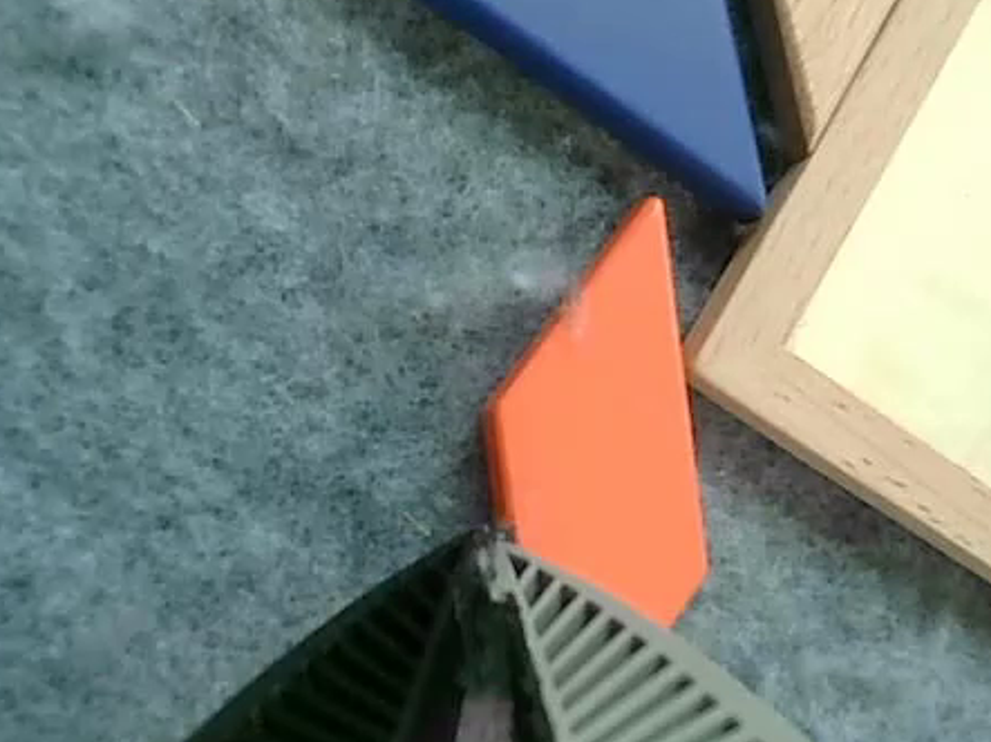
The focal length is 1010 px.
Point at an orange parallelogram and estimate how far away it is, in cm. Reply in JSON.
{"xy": [598, 436], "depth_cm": 12.1}
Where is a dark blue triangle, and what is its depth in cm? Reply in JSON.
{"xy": [576, 10], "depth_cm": 11.9}
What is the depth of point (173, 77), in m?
0.116
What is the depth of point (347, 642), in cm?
10.2
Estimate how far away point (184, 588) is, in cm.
12.0
